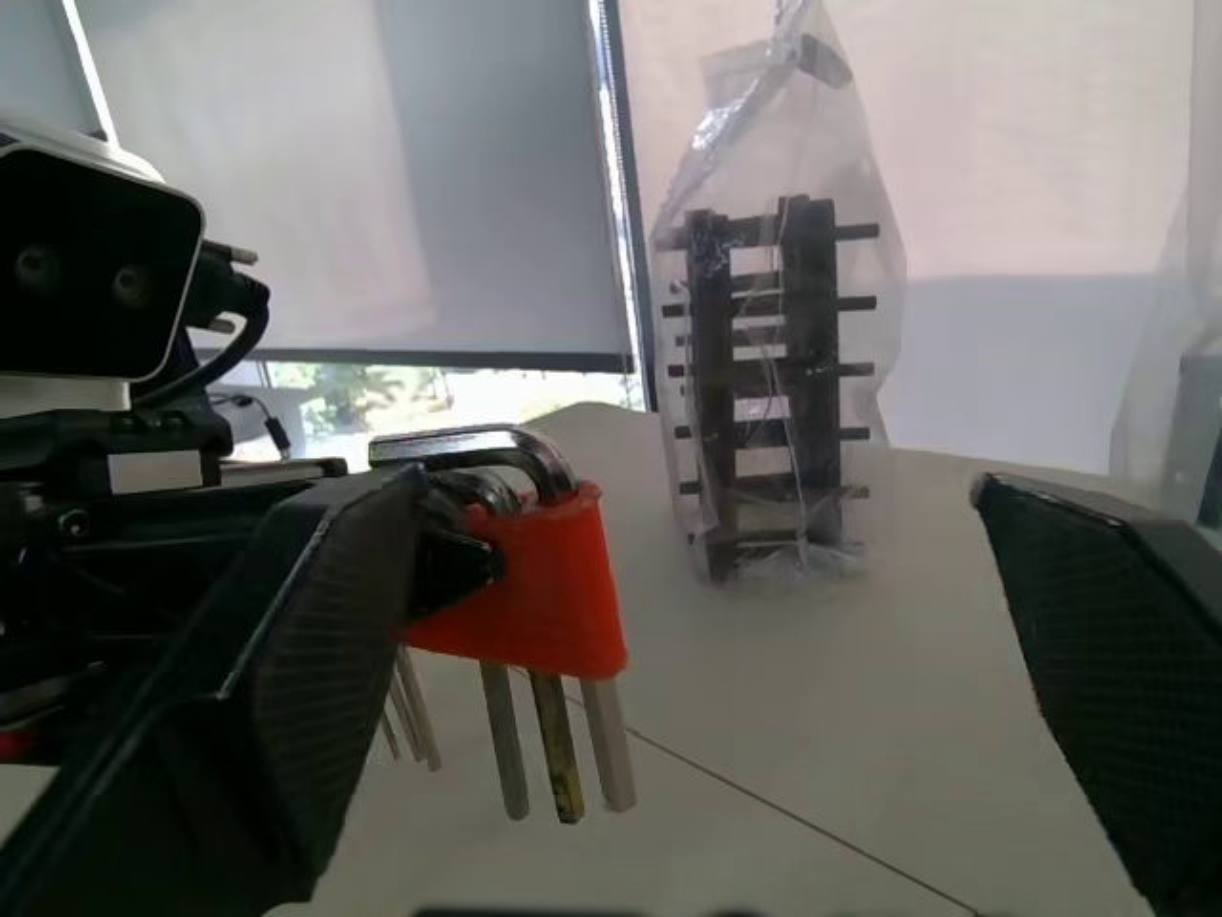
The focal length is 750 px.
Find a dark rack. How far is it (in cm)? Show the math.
Location: (799, 297)
Edges: (769, 214), (769, 549)
Size in pixels = 549 - 214 = 335 px
True size ≈ 19.0 cm
Depth = focal length · true size / size in pixels = 750 · 19.0 / 335 = 42.5 cm
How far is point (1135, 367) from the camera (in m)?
0.622
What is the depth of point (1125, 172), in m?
0.598
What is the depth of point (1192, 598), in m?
0.063
